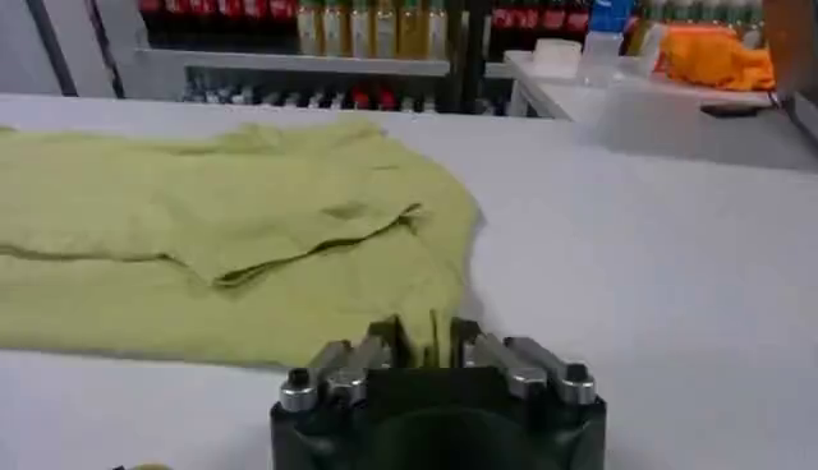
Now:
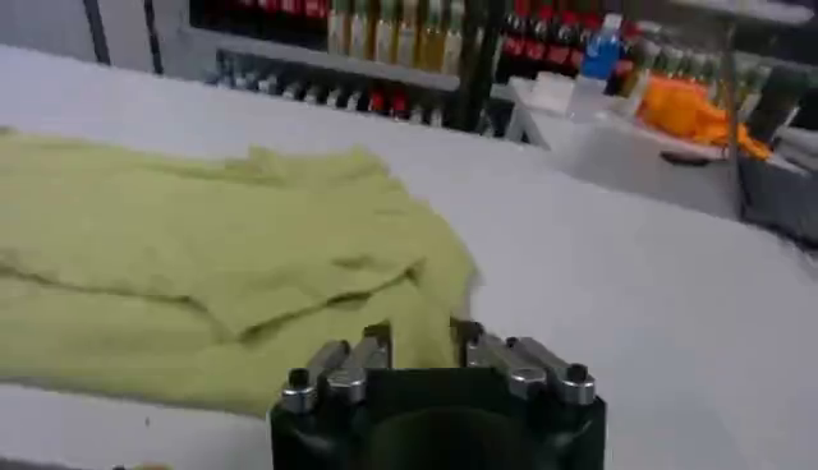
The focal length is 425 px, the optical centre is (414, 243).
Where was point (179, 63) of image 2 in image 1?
[143, 88]
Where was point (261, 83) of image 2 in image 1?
[235, 98]
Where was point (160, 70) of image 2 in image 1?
[124, 97]
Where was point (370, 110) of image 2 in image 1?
[356, 108]
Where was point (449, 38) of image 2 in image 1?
[432, 19]
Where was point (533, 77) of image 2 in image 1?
[531, 47]
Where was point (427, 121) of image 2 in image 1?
[420, 111]
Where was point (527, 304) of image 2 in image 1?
[609, 339]
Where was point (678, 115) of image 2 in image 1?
[706, 62]
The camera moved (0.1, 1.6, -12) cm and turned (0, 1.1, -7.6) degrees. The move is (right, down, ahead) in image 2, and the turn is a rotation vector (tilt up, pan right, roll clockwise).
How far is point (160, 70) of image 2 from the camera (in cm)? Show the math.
Match in image 1: (124, 97)
Lens distortion: small
With the camera's turn undone = (124, 97) rotated by (0, -1.1, 7.6) degrees = (134, 57)
Parallax in x = 134 - 160 = -26 px
Pixels from centre = 134 - 414 = -280 px
Depth = (focal length * move right - pixels from centre * move ahead) / parallax = (425 * 0.1 - (-280) * (-12)) / (-26) = (42.5 - 3360) / (-26) = -3317.5 / (-26) = 127.6 cm
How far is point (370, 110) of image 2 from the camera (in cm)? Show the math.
Match in image 1: (356, 108)
Lens distortion: small
With the camera's turn undone = (356, 108) rotated by (0, -1.1, 7.6) degrees = (366, 101)
Parallax in y = 101 - 110 = -9 px, too small to triangulate
Depth by eye ≈ 140.4 cm
